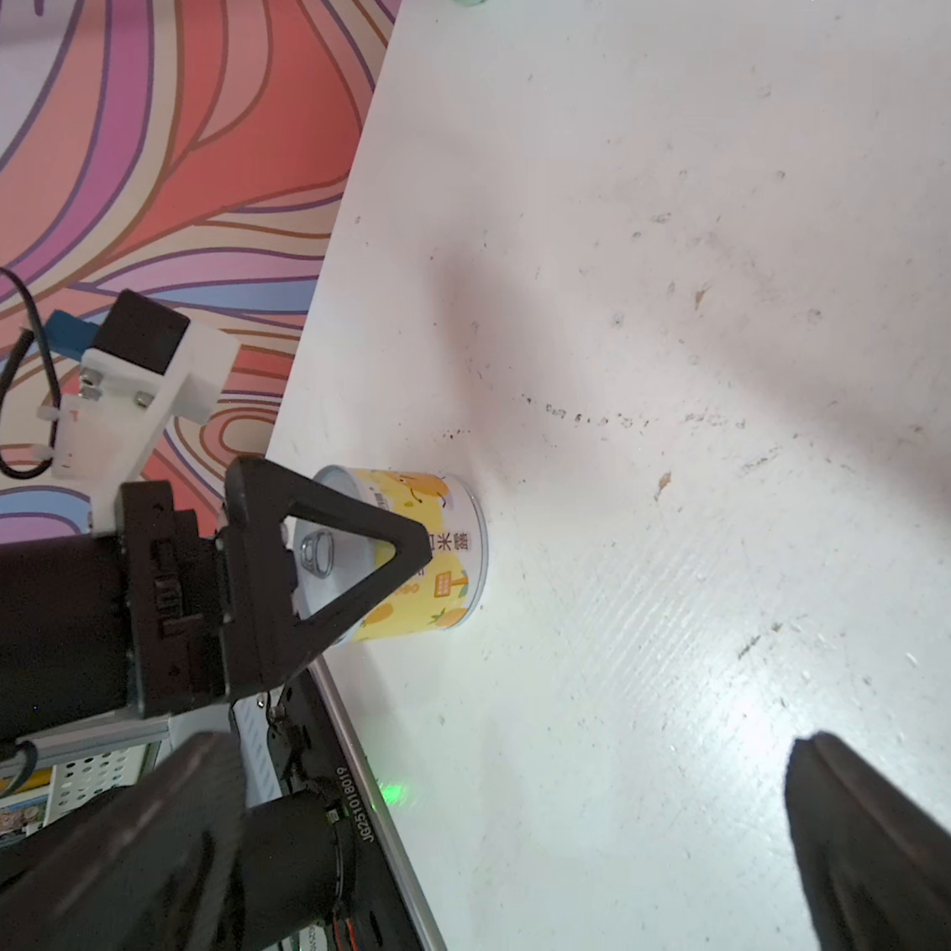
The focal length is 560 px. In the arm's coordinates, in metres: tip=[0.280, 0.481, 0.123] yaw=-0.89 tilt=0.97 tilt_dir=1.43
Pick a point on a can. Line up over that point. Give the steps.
Can: pixel (459, 518)
Where the gripper would land: (779, 676)
Gap right in the picture ≈ -0.139 m
Gap up in the picture ≈ 0.049 m
Picture right, in the arm's axes = (cos(yaw), sin(yaw)) = (cos(-0.89), sin(-0.89)) = (0.629, -0.777)
Picture up, in the arm's axes = (-sin(yaw), cos(yaw)) = (0.777, 0.629)
Move = gap right × picture right + gap up × picture up = -0.139 × (0.629, -0.777) + 0.049 × (0.777, 0.629) = (-0.049, 0.139) m
New position = tip + move = (0.280, 0.481) + (-0.049, 0.139) = (0.231, 0.620) m
Length of the move = √((-0.049)² + 0.139²) = 0.147 m
Lined up to begin with (within 0.02 m)? 0.147 ≥ 0.02, so no
